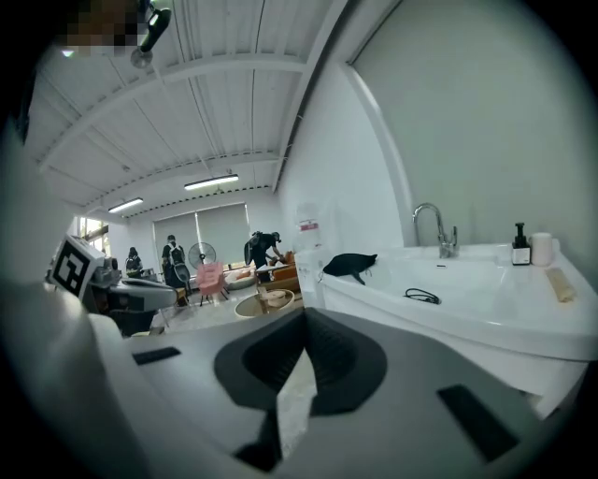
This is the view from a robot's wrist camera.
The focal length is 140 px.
- the spot at x=319, y=173 depth: 5.4ft
- the spot at x=262, y=174 depth from viewpoint: 11.9ft
- 3D dist the spot at x=368, y=241 to the spot at x=179, y=220: 17.1ft
